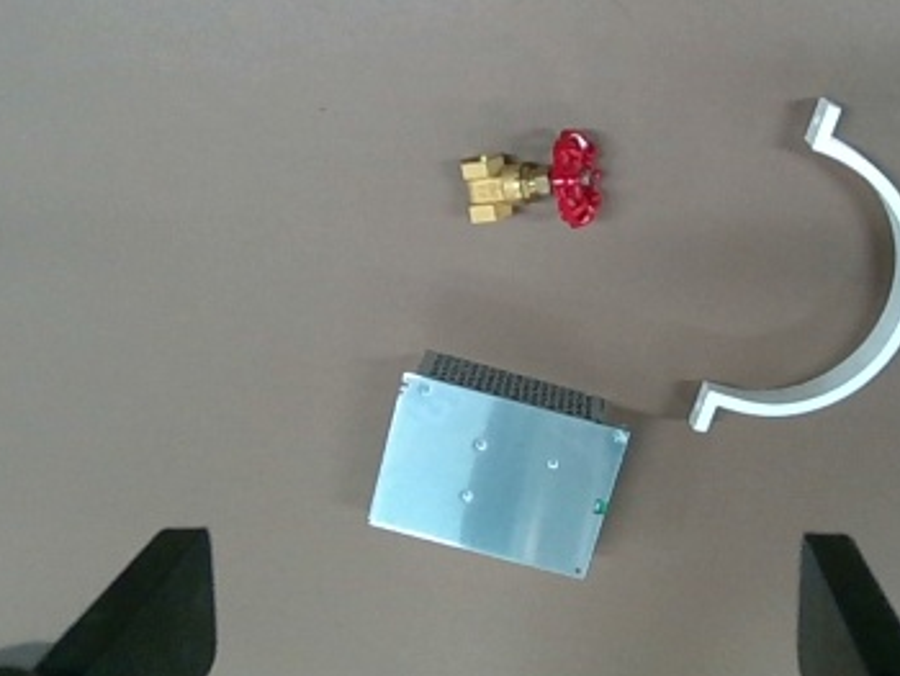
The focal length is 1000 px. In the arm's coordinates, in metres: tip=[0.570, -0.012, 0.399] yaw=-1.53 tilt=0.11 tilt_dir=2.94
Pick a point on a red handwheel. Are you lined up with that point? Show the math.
Red handwheel: pixel (574, 176)
Spot straight below the gripper: (566, 199)
Offset right in the picture: about 0.004 m
Offset up in the picture: about 0.012 m
Picture right, in the arm's axes = (cos(yaw), sin(yaw)) = (cos(-1.53), sin(-1.53)) = (0.041, -0.999)
Picture up, in the arm's axes = (-sin(yaw), cos(yaw)) = (0.999, 0.041)
Move = offset right * picture right + offset up * picture up = 0.004 * (0.041, -0.999) + 0.012 * (0.999, 0.041) = (0.012, -0.004) m
New position = tip + move = (0.570, -0.012) + (0.012, -0.004) = (0.582, -0.016) m
Distance to move = sqrt(0.012^2 + (-0.004)^2) = 0.013 m
Lined up (within 0.02 m)? 0.013 < 0.02, so yes
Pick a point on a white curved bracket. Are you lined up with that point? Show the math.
White curved bracket: pixel (775, 404)
Spot straight below the gripper: (566, 199)
Offset right in the picture: about 0.115 m
Offset up in the picture: about -0.125 m
Picture right, in the arm's axes = (cos(yaw), sin(yaw)) = (cos(-1.53), sin(-1.53)) = (0.041, -0.999)
Picture up, in the arm's axes = (-sin(yaw), cos(yaw)) = (0.999, 0.041)
Move = offset right * picture right + offset up * picture up = 0.115 * (0.041, -0.999) + (-0.125) * (0.999, 0.041) = (-0.120, -0.120) m
New position = tip + move = (0.570, -0.012) + (-0.120, -0.120) = (0.450, -0.132) m
Distance to move = sqrt((-0.120)^2 + (-0.120)^2) = 0.170 m
Lined up (within 0.02 m)? 0.170 >= 0.02, so no
